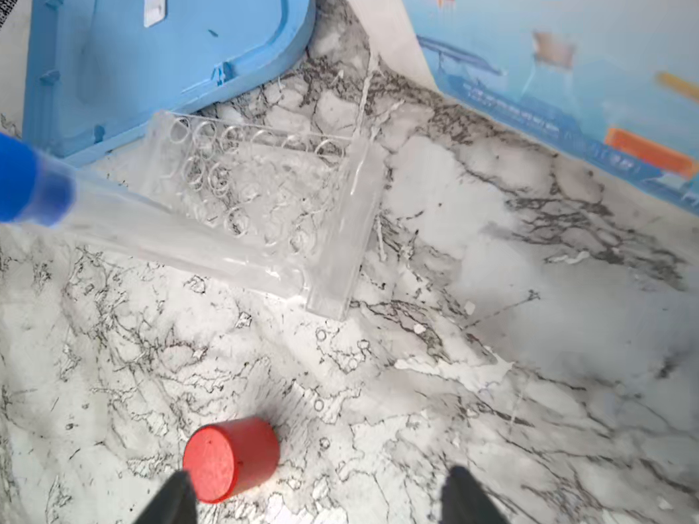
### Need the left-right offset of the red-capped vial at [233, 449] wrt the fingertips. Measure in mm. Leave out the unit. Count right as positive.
-30

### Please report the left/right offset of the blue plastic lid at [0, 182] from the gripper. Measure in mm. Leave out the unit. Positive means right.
-55

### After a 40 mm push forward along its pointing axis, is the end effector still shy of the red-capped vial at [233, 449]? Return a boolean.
True

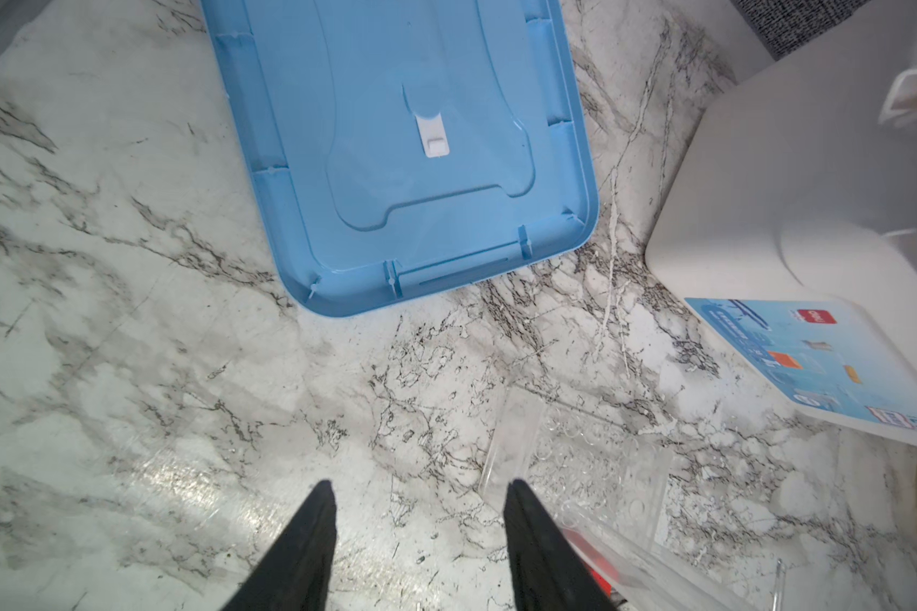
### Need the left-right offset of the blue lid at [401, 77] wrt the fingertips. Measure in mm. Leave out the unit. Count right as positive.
-7

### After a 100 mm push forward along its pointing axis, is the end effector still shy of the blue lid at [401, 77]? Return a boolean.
True

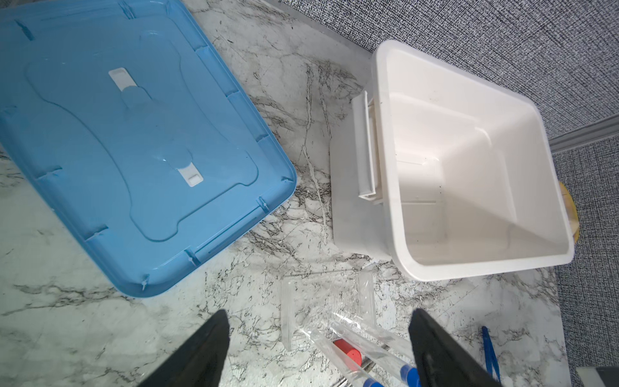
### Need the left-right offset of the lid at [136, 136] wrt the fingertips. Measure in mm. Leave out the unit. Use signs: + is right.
-221

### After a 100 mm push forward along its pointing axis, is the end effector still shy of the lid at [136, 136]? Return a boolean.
True

